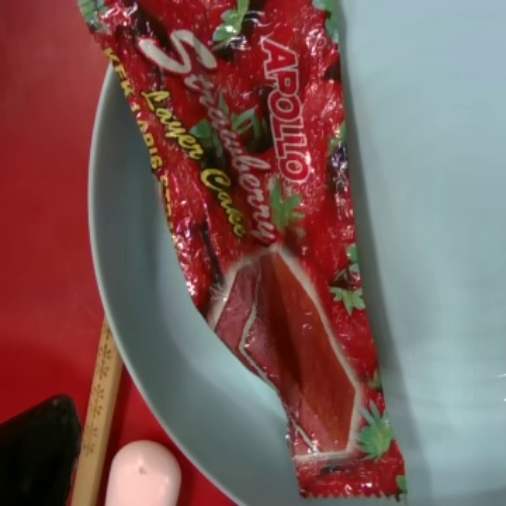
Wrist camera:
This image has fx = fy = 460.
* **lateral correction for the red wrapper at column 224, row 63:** left by 0.016 metres
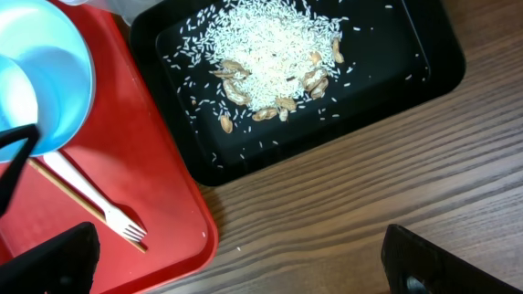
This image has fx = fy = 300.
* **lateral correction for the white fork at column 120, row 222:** left by 0.144 metres
